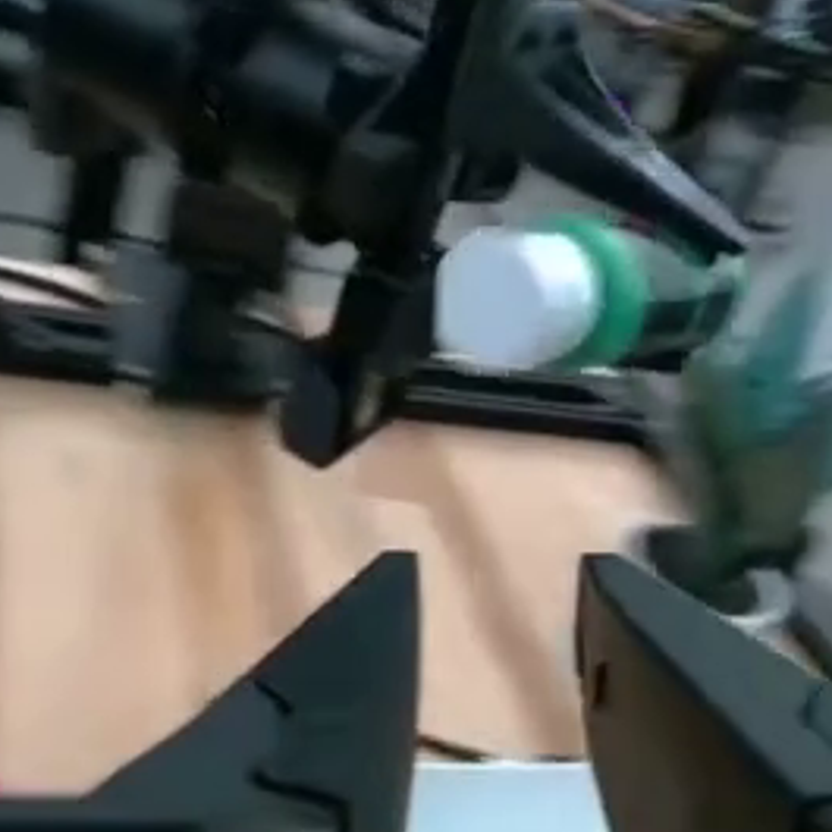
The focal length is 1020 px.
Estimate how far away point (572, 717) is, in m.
0.559
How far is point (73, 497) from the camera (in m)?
0.590
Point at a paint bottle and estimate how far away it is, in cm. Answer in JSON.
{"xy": [569, 293], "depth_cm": 24.3}
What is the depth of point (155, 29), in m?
0.281
